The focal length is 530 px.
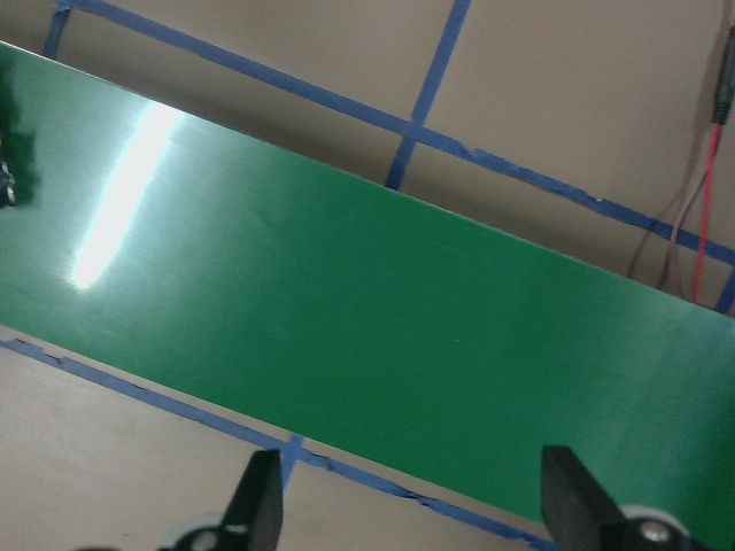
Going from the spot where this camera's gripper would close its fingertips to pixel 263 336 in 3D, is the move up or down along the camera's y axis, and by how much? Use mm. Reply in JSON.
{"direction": "up", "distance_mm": 23}

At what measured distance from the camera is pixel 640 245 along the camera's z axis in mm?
356

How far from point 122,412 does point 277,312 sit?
0.172 metres

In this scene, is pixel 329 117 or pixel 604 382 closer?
pixel 604 382

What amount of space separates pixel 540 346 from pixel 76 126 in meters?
0.282

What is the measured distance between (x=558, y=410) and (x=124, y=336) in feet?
0.816

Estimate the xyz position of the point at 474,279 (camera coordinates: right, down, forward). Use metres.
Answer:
(0.058, 0.002, 0.293)

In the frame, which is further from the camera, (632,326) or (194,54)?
(194,54)

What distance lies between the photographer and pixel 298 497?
39.0cm

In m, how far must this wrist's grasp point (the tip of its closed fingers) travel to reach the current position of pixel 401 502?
0.251

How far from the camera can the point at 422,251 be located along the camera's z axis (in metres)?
0.292

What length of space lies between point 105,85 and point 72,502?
0.304 metres

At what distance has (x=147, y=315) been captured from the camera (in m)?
0.302

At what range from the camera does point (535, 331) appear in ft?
0.971

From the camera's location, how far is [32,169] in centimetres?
29.5

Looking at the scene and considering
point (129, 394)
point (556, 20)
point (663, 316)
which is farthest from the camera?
point (129, 394)

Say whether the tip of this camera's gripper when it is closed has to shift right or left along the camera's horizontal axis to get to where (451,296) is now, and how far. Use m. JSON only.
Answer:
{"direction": "right", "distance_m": 0.033}

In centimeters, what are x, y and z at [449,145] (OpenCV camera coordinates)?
(5.3, -8.6, 35.2)

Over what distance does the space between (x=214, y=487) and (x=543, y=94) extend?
35.7 cm

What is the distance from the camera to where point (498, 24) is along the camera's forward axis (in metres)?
0.341

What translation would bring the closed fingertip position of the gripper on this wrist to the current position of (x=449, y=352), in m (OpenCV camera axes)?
(0.033, -0.014, 0.139)

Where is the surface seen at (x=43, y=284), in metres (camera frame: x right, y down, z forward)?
(-0.185, 0.005, 0.302)

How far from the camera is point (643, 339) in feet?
0.965

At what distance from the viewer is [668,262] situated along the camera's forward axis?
14.04 inches

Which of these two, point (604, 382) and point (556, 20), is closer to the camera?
point (604, 382)

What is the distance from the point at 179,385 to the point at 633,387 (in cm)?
25.5

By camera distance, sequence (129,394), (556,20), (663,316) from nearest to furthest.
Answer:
(663,316)
(556,20)
(129,394)
